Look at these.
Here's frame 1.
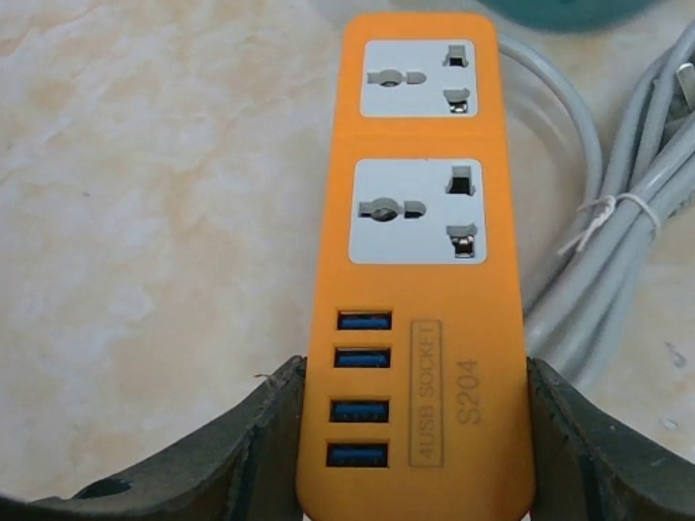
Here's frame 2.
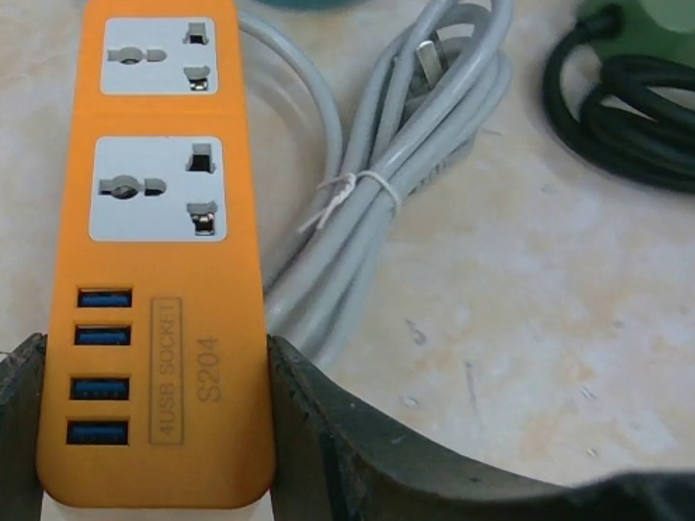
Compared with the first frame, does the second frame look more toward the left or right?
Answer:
Right.
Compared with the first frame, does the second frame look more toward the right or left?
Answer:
Right.
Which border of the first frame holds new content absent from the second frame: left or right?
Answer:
Left.
